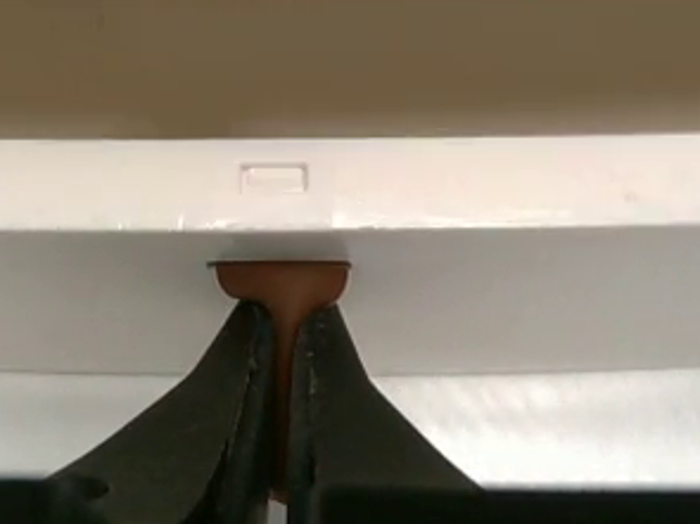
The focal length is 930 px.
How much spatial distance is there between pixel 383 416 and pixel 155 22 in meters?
0.147

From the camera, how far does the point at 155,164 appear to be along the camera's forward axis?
118mm

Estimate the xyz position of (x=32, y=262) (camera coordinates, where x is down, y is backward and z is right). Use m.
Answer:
(0.000, -0.127, -0.044)

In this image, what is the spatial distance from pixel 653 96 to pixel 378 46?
0.063 metres

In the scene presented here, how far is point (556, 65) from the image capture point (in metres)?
0.211

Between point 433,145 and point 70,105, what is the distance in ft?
0.383

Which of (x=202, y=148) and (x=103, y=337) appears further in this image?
(x=103, y=337)

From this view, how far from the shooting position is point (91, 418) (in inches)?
7.27

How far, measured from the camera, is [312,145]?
11.9 centimetres

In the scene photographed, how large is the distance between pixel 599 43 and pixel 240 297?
0.123 m

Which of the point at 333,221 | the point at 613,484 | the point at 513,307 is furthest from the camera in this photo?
the point at 613,484

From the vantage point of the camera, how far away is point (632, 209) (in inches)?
4.65

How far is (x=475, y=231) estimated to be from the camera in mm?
118

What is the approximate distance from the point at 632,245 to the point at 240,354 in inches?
2.10

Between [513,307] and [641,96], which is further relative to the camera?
[641,96]

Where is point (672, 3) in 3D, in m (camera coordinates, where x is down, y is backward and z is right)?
(-0.060, -0.215, 0.075)

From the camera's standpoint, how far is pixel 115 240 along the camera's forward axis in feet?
0.391

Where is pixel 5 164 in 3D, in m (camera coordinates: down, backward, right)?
(-0.013, -0.118, -0.044)

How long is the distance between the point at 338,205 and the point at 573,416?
0.301 feet

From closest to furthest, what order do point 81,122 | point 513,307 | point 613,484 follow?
point 513,307, point 613,484, point 81,122

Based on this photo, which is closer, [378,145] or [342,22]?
[378,145]

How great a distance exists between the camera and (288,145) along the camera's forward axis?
4.70 inches

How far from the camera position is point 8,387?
0.613ft
